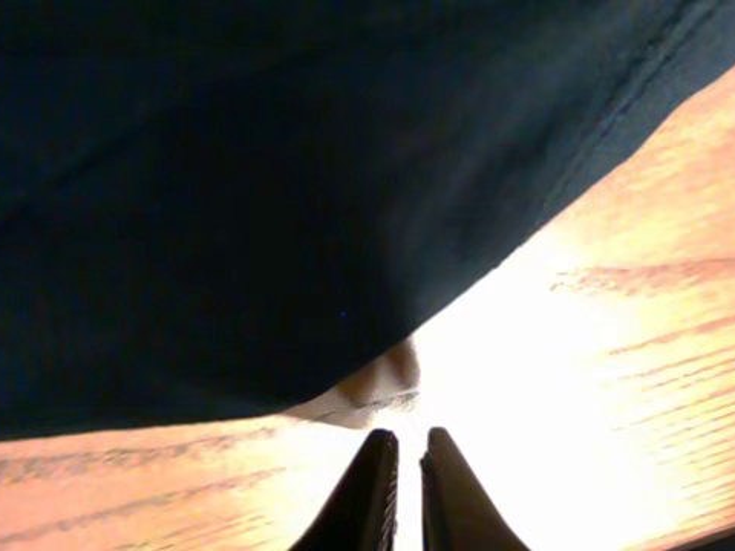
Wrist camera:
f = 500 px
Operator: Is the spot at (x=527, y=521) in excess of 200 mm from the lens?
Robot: No
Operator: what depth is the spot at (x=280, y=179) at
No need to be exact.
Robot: 71 mm
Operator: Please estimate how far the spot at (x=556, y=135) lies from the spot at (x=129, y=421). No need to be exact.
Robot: 85 mm
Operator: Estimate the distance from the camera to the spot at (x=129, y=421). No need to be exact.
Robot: 89 mm
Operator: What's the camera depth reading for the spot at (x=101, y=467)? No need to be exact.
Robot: 94 mm
